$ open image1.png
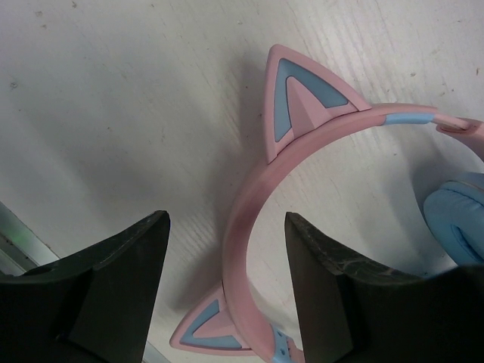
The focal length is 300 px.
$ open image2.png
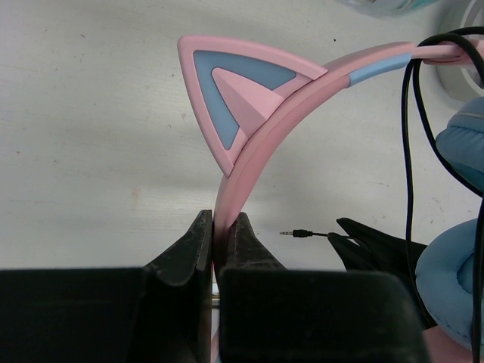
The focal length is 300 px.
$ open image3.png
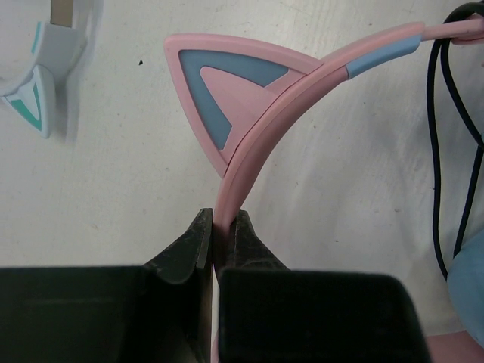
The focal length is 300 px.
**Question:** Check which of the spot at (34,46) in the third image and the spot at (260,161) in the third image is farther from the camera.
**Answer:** The spot at (34,46) in the third image

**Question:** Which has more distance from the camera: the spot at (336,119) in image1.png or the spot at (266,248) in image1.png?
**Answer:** The spot at (266,248) in image1.png

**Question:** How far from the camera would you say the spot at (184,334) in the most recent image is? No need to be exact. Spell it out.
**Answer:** Sixty-seven millimetres

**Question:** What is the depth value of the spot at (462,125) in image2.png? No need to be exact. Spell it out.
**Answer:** One hundred thirty-seven millimetres

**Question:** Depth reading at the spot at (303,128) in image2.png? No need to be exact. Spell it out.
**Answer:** Three hundred eighty-six millimetres

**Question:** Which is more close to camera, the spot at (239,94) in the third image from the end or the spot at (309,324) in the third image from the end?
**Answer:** The spot at (309,324) in the third image from the end

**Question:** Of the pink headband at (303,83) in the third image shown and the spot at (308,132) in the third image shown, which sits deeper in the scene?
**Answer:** The spot at (308,132) in the third image shown

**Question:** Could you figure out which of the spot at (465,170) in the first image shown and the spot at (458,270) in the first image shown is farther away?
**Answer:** The spot at (465,170) in the first image shown

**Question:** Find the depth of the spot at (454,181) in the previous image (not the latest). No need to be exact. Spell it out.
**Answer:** Four hundred eighty-one millimetres

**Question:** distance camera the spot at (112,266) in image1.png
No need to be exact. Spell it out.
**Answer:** Eighty-five millimetres

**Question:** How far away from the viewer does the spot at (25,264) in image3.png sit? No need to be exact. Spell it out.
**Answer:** Two hundred eighty-eight millimetres

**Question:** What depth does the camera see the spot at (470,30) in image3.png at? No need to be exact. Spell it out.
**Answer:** Ninety-three millimetres

